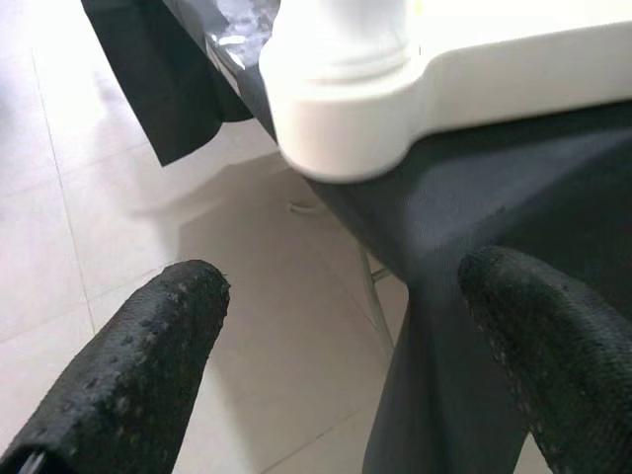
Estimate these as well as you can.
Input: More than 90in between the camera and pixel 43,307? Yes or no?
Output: no
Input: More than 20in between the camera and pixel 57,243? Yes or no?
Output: yes
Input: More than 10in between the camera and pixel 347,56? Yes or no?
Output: no
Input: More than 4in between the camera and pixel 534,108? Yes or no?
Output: yes
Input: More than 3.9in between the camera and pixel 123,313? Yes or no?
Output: no
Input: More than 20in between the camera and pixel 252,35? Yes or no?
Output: no
